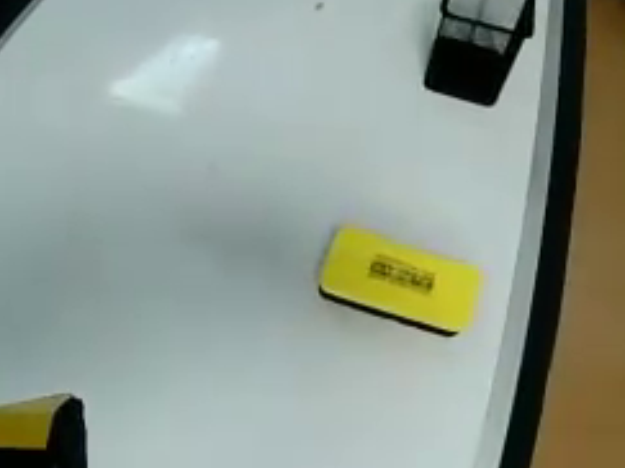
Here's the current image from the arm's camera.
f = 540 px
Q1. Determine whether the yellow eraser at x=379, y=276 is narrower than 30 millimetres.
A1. no

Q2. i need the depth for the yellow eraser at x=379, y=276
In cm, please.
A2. The range from the camera to the yellow eraser at x=379, y=276 is 37.6 centimetres.

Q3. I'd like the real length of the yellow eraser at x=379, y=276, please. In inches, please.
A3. The span of the yellow eraser at x=379, y=276 along its longest direction is 4.4 inches.

